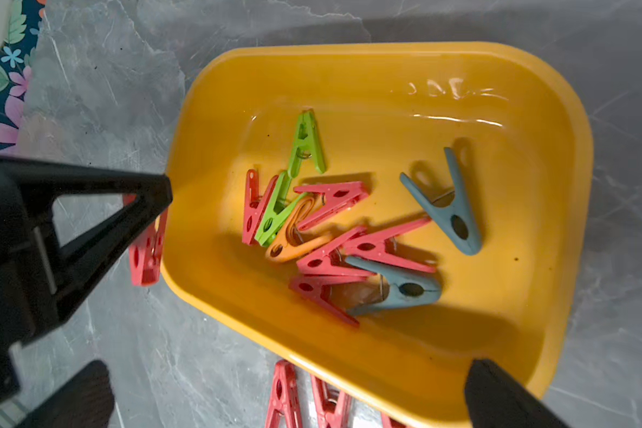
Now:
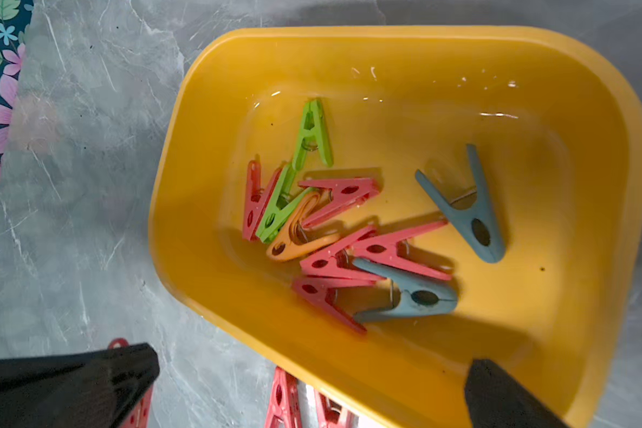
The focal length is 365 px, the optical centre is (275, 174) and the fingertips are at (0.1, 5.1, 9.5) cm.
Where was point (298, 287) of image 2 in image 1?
[295, 286]
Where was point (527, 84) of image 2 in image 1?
[496, 93]
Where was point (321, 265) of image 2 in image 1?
[316, 264]
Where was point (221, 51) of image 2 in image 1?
[220, 69]
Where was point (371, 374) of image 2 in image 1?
[365, 361]
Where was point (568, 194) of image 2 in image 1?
[534, 190]
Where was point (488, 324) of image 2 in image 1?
[470, 311]
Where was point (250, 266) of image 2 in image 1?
[249, 268]
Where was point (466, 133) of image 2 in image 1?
[445, 138]
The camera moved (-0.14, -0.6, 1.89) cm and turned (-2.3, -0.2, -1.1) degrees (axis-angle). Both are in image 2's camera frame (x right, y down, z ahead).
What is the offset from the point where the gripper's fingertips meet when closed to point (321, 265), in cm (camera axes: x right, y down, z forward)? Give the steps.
Match in image 1: (316, 264)
Lens distortion: small
Without the rotation = (316, 264) rotated by (2.3, 0.2, 1.1) degrees = (315, 249)
Parallax in y = 249 − 265 = -16 px
Pixels from centre = 249 − 174 = 75 px
Depth = (focal length × move down − pixels from centre × move ahead) / parallax = (365 × (-0.6) − 75 × 1.89) / (-16) = (-219 − 141.75) / (-16) = -360.75 / (-16) = 22.5 cm
Right of the camera ≈ 2.8 cm
Down from the camera ≈ 5.3 cm
From the fingertips = (right, down, depth) − fingertips = (2.8, 5.3, 22.5) − (0.1, 5.1, 9.5) = (2.7, 0.2, 13.0) cm
Between the fingers? no
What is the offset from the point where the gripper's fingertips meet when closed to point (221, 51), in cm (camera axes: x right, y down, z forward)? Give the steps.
Match in image 1: (220, 69)
Lens distortion: small
Without the rotation = (220, 69) rotated by (2.3, 0.2, 1.1) degrees = (223, 52)
Parallax in x = 223 − 221 = 2 px, too small to triangulate
Depth ≈ 23.6 cm
Right of the camera ≈ -3.5 cm
Down from the camera ≈ -7.4 cm
From the fingertips = (right, down, depth) − fingertips = (-3.5, -7.4, 23.6) − (0.1, 5.1, 9.5) = (-3.6, -12.5, 14.1) cm
Between the fingers? no
